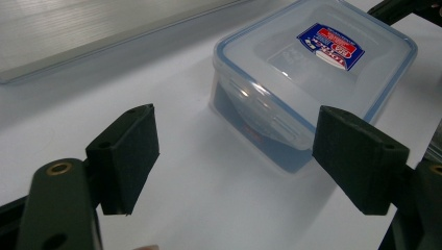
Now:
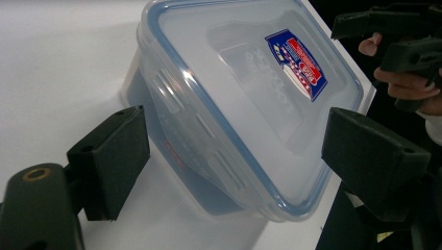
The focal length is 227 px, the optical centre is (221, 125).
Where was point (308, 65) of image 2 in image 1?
[340, 44]
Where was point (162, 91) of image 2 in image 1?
[234, 91]
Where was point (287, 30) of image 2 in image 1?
[316, 24]
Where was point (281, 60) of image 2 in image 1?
[313, 48]
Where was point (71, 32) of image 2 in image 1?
[176, 75]
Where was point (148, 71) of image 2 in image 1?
[224, 82]
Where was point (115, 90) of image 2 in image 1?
[207, 102]
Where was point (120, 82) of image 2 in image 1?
[209, 97]
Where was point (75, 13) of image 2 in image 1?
[175, 63]
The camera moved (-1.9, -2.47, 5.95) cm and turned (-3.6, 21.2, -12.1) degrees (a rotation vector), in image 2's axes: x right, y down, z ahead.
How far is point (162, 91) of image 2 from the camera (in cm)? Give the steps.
In image 1: (234, 91)
Lens distortion: small
Without the rotation = (234, 91) rotated by (3.6, -21.2, 12.1) degrees = (157, 69)
Parallax in y = 69 - 91 = -22 px
Pixels from centre = 69 - 125 = -56 px
Depth = (focal length × move down - pixels from centre × move ahead) / parallax = (227 × (-2.47) - (-56) × 5.95) / (-22) = (-560.69 - (-333.2)) / (-22) = -227.49 / (-22) = 10.3 cm
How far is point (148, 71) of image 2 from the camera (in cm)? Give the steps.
In image 1: (224, 82)
Lens distortion: small
Without the rotation = (224, 82) rotated by (3.6, -21.2, 12.1) degrees = (148, 56)
Parallax in y = 56 - 71 = -15 px
Pixels from centre = 56 - 125 = -69 px
Depth = (focal length × move down - pixels from centre × move ahead) / parallax = (227 × (-2.47) - (-69) × 5.95) / (-15) = (-560.69 - (-410.55)) / (-15) = -150.14 / (-15) = 10.0 cm
